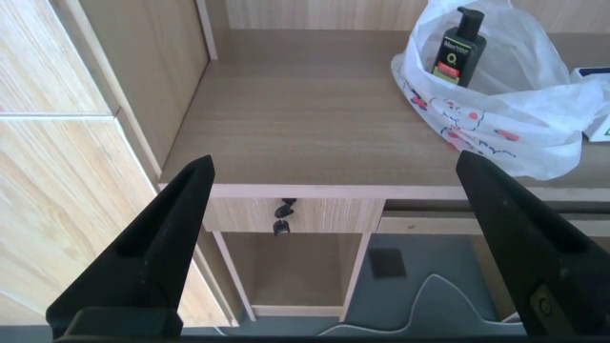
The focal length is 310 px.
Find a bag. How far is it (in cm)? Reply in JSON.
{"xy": [516, 118], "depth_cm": 38.9}
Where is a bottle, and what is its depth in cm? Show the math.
Location: (462, 46)
Opposite edges: (444, 37), (481, 54)
Size in pixels = √((481 − 444)² + (54 − 37)²) = 41 px
Actual size ≈ 6.6 cm
Depth = focal length × actual size ÷ size in pixels = 310 × 6.6 ÷ 41 = 49.9 cm
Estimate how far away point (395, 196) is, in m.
0.44
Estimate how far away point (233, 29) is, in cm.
71.1
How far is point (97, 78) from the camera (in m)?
0.32
